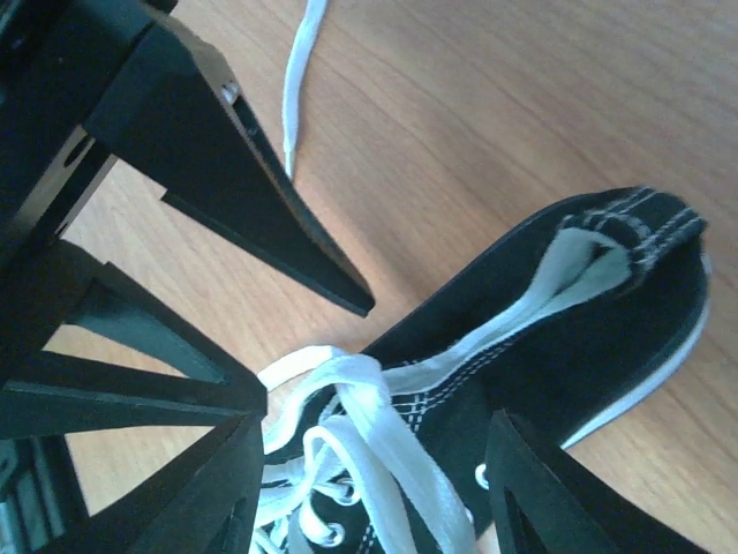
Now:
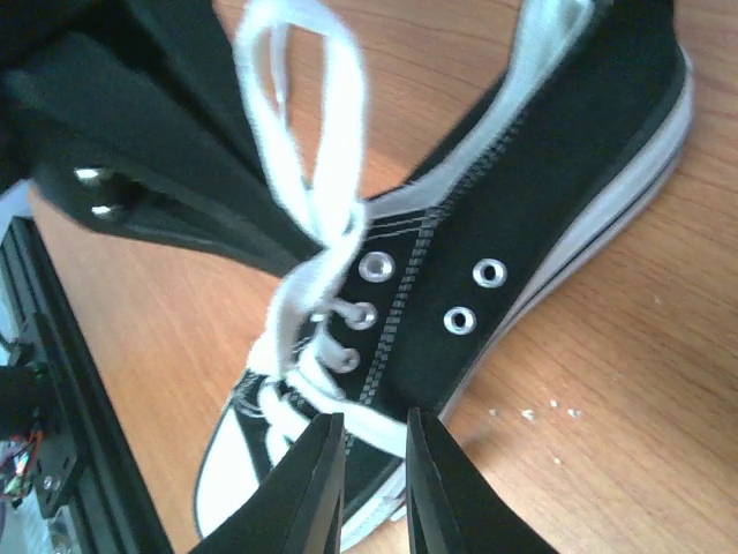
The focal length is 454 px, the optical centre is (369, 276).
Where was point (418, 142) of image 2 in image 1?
[441, 276]
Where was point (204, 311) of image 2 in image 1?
hidden
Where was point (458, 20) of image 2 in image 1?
[515, 142]
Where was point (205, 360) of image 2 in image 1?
hidden
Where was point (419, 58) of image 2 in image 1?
[460, 169]
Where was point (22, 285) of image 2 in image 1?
out of view
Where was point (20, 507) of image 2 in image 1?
out of view
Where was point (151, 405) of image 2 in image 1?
[105, 440]
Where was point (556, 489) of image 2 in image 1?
out of view
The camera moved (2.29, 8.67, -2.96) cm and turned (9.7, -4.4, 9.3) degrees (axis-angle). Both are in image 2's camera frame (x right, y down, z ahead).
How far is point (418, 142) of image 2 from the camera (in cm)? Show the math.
In image 1: (441, 276)
Lens distortion: small
Without the rotation = (441, 276) rotated by (-9.7, 4.4, -9.3) degrees = (484, 339)
Disparity in y = 339 - 142 = 197 px
Pixels from centre = 339 - 276 = 63 px
Depth = (focal length * move down - pixels from centre * move ahead) / disparity = (454 * 8.67 - 63 * (-2.96)) / 197 = (3936.18 - (-186.48)) / 197 = 4122.66 / 197 = 20.9 cm
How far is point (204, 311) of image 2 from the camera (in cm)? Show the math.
In image 1: hidden, so can't triangulate
Depth: about 28.2 cm
